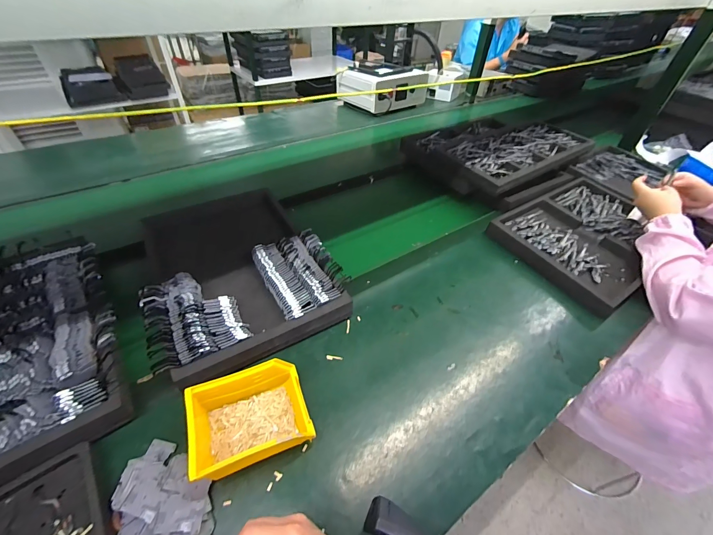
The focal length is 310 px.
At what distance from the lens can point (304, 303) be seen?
0.533 m

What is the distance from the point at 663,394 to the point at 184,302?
0.936 meters

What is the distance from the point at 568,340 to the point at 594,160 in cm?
76.0

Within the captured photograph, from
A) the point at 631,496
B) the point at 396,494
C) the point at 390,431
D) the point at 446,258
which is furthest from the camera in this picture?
the point at 631,496

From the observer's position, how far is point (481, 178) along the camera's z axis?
30.64 inches

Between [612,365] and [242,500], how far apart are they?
79.1 cm

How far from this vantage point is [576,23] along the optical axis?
1943mm

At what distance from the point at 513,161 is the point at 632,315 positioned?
0.463 m

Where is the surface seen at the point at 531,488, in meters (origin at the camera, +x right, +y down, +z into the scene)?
(0.539, 0.678, 0.938)

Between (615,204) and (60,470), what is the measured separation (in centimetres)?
123.5

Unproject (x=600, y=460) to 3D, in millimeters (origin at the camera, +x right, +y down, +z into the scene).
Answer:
(757, 596, 945)

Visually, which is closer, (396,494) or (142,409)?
(396,494)

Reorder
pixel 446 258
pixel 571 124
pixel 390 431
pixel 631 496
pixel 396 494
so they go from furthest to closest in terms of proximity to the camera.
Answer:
pixel 571 124 → pixel 631 496 → pixel 446 258 → pixel 390 431 → pixel 396 494

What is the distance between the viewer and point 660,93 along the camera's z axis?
918 mm

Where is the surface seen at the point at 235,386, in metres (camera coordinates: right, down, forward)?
(-0.170, 0.166, 0.428)

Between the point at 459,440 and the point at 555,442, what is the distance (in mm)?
825

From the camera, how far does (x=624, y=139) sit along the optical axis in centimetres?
103.4

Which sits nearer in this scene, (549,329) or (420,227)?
(549,329)

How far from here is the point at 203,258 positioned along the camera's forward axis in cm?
74.3

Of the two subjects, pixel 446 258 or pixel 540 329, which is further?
pixel 446 258

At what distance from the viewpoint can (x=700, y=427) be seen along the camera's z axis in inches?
22.31

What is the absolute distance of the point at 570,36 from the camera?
2.001 meters

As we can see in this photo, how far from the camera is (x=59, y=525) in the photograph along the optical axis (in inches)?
14.10
